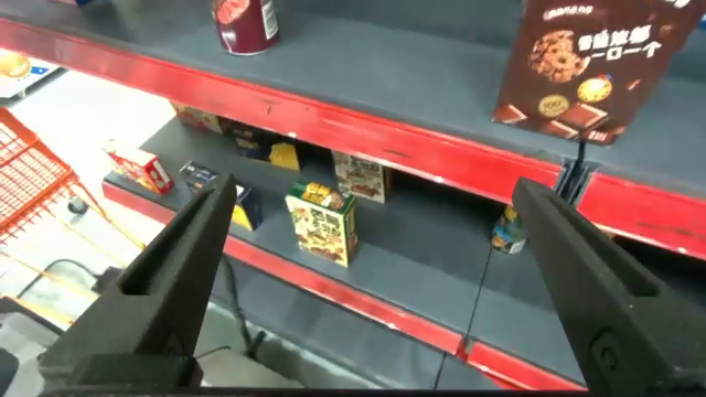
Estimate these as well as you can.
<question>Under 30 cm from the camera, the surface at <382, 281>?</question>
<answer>No</answer>
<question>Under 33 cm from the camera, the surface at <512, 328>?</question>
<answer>No</answer>
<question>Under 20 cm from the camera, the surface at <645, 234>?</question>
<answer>No</answer>
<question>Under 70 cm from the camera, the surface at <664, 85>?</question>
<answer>Yes</answer>
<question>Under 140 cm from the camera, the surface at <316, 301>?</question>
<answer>Yes</answer>
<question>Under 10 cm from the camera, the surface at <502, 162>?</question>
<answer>No</answer>
